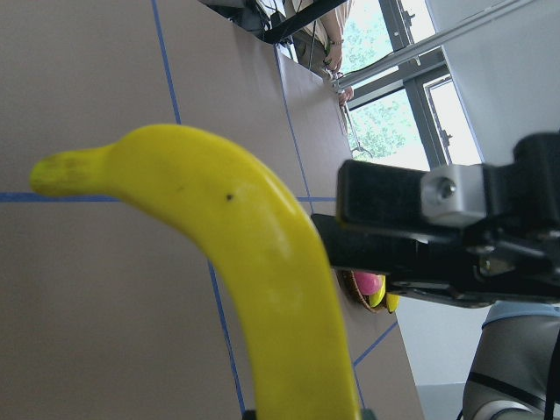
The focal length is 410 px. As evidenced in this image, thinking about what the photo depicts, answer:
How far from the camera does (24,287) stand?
38.9cm

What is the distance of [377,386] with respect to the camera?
3.352 ft

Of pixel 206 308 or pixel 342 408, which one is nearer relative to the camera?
pixel 342 408

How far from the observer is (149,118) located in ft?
1.946

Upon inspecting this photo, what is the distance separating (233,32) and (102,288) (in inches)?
25.16

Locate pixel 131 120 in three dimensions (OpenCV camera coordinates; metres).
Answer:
(-0.205, -0.124, 0.563)

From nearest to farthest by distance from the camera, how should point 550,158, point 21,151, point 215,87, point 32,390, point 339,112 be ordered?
point 550,158, point 32,390, point 21,151, point 215,87, point 339,112

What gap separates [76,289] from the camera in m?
0.432

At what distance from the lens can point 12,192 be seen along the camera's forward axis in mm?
403

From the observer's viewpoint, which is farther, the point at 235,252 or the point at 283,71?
the point at 283,71

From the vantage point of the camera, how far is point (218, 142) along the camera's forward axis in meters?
0.151

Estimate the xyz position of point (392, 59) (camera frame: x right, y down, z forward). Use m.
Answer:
(0.344, -0.460, 1.244)

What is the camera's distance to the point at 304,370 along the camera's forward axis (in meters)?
0.127

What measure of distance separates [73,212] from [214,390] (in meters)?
0.302

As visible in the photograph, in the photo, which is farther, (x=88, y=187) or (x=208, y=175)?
(x=88, y=187)

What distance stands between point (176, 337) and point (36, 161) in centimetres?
26.8

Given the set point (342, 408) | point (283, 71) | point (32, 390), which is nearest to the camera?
point (342, 408)

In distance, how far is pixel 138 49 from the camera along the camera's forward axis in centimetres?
61.1

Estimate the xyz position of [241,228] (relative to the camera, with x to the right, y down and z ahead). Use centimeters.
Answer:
(-1.3, 0.6, 13.4)

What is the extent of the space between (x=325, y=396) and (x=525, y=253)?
0.241ft

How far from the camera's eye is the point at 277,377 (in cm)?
12.8

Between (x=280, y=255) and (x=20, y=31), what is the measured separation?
0.488 m
